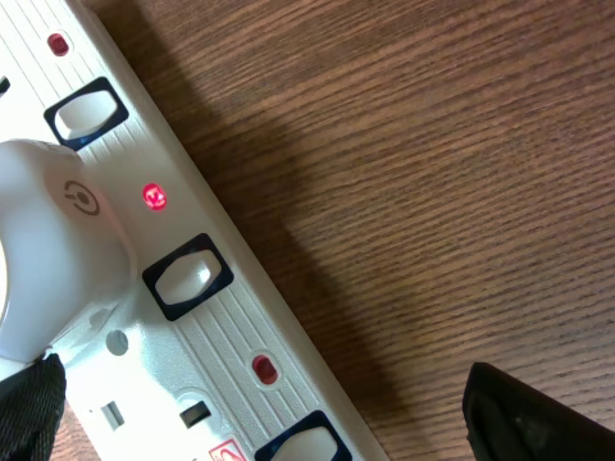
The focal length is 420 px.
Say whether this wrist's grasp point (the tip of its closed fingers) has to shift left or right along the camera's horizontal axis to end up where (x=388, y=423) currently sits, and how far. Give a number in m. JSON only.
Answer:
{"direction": "right", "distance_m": 0.033}

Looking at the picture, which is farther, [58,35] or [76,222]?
[58,35]

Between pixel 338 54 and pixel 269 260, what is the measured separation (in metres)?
0.06

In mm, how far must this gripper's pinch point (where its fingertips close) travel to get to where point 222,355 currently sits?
16

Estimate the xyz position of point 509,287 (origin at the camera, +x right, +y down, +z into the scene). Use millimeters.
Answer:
(52, 15, 114)

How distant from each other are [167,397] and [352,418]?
0.05 m

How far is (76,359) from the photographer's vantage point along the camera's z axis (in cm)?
10.6

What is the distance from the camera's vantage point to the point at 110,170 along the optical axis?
0.11 meters

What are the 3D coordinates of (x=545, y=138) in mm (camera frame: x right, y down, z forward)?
(59, -23, 110)

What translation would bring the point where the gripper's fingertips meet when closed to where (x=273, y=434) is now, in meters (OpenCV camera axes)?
(0.001, 0.016, 0.008)

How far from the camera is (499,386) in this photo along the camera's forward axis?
8.6cm

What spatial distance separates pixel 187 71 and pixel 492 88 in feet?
0.28

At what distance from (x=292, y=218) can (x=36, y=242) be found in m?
0.07

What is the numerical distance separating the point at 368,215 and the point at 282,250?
0.088 feet

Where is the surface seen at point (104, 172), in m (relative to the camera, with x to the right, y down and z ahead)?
(-0.054, -0.016, 0.106)

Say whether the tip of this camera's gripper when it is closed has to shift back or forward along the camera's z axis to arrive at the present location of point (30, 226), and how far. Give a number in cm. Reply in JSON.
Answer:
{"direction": "back", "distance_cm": 2.1}

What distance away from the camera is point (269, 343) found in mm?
105

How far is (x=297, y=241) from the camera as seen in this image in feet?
0.40

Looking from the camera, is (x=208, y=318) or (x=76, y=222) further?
(x=208, y=318)

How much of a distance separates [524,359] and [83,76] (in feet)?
0.46

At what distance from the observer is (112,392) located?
0.348 feet

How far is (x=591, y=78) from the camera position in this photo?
108 millimetres

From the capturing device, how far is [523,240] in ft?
0.37

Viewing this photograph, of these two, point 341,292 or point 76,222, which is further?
point 341,292

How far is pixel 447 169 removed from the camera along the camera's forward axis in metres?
0.11
